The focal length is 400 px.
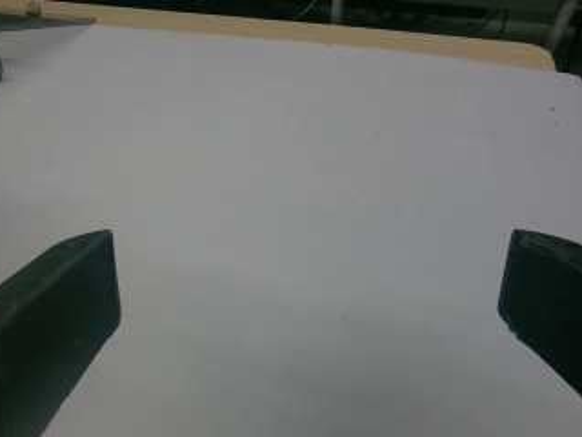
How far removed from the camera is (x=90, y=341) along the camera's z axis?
0.228ft

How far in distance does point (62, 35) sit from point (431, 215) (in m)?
0.419

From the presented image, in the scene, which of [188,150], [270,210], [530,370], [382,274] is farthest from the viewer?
[188,150]

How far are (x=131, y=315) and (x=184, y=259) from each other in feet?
0.123

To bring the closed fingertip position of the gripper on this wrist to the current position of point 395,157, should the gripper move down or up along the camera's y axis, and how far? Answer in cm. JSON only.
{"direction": "up", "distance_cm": 4.5}

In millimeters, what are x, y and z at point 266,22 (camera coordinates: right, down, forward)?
(-26, -204, 409)

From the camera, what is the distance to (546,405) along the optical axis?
15.0cm

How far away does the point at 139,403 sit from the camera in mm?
153

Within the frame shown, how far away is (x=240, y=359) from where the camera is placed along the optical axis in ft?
0.540

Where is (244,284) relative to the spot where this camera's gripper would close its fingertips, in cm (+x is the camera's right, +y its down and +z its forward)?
(-2.5, 2.5, 7.7)

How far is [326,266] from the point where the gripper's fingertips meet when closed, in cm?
8.6

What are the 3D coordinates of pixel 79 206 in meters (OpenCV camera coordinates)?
(-0.128, -0.007, 0.231)

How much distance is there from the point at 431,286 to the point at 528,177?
0.102 meters

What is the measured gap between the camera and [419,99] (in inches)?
11.63

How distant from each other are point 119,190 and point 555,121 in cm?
28.7

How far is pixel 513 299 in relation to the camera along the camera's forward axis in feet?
0.293

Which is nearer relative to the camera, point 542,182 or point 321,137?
point 542,182

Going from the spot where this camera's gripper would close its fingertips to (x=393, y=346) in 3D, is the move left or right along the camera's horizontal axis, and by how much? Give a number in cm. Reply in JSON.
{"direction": "right", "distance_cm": 4.0}

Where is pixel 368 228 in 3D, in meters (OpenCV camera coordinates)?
(0.041, 0.005, 0.212)

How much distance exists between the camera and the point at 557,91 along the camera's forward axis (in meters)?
0.293

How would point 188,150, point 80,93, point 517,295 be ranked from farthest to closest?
point 80,93
point 188,150
point 517,295

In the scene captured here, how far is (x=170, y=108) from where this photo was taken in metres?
0.301

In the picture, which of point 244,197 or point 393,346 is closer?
point 393,346

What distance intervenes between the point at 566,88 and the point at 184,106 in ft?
0.928

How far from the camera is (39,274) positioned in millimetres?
60

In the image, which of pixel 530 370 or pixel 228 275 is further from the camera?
pixel 228 275

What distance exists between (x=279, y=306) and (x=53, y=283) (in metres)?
0.130
